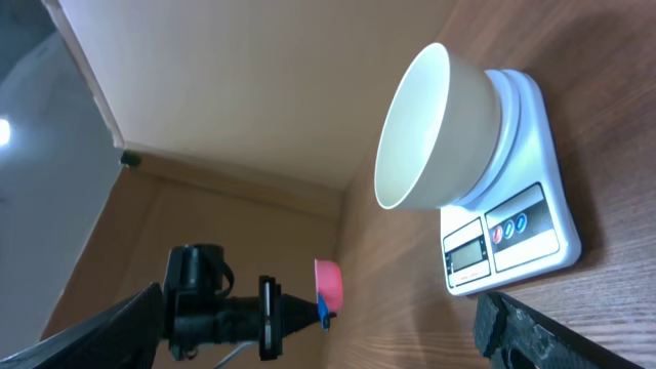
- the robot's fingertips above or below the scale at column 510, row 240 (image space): Below
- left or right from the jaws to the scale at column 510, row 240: Right
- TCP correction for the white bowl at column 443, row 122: 89 millimeters right, then 9 millimeters up
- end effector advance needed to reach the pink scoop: 291 millimeters
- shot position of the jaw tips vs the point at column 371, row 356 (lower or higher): Higher
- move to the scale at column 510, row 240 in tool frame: 151 millimeters right, then 82 millimeters down, then 155 millimeters forward
